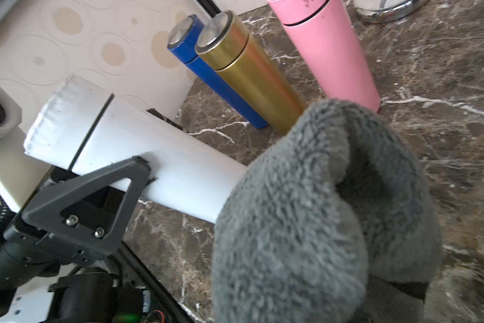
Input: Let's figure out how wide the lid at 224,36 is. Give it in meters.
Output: 0.060 meters
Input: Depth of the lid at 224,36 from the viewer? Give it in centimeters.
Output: It's about 26.2 centimeters away.
